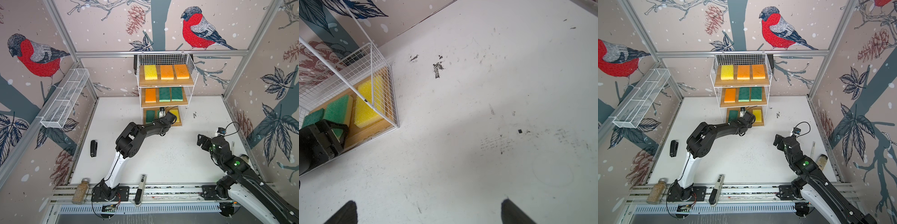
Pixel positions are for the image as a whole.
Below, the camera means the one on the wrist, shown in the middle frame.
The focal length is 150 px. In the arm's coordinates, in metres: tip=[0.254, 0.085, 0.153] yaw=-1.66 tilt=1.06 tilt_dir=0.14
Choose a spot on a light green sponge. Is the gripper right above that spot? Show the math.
Light green sponge: pixel (337, 110)
Spot straight below the gripper: (467, 214)
Offset right in the picture ≈ -0.284 m
Offset up in the picture ≈ 0.217 m
Picture right, in the arm's axes = (cos(yaw), sin(yaw)) = (cos(-1.66), sin(-1.66)) = (-0.089, -0.996)
Picture up, in the arm's axes = (-sin(yaw), cos(yaw)) = (0.996, -0.089)
Move = offset right × picture right + offset up × picture up = -0.284 × (-0.089, -0.996) + 0.217 × (0.996, -0.089) = (0.241, 0.264) m
Target = tip + move = (0.254, 0.085) + (0.241, 0.264) = (0.495, 0.349) m
Distance to move = √(0.241² + 0.264²) = 0.357 m
Lined up (within 0.02 m)? 0.357 ≥ 0.02, so no
